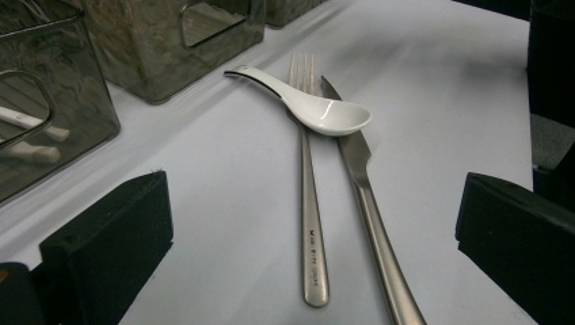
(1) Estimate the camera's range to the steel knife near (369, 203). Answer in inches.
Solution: 6.9
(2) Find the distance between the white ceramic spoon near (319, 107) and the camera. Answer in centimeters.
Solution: 22.4
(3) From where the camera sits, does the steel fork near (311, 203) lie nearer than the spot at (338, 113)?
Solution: Yes.
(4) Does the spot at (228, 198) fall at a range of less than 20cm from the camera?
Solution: Yes.
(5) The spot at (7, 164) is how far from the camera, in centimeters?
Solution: 14.6
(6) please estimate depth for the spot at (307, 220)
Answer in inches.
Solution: 6.6
